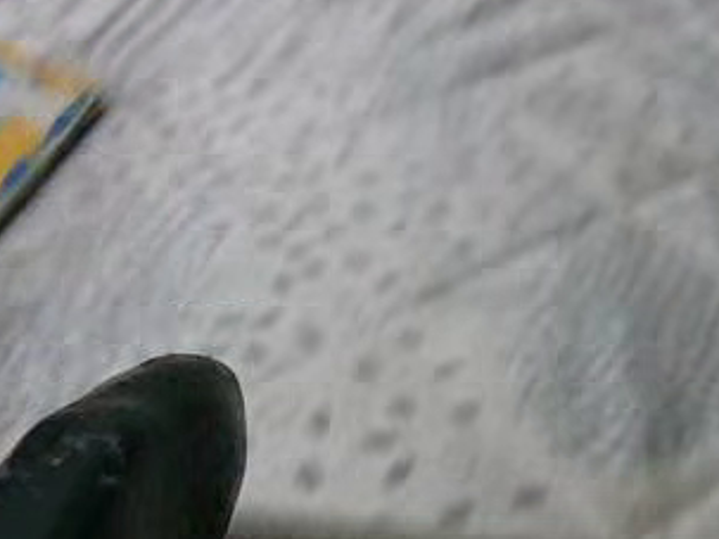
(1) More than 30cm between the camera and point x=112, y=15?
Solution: Yep
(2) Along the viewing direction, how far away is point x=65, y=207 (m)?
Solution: 0.336m from the camera.
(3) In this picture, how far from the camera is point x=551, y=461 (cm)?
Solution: Maybe 23.4cm.
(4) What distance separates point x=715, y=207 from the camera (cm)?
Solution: It's 31.4cm away.
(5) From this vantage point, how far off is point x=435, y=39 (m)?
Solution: Estimated at 0.422m.
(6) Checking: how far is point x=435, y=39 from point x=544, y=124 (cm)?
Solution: My estimate is 8.3cm.
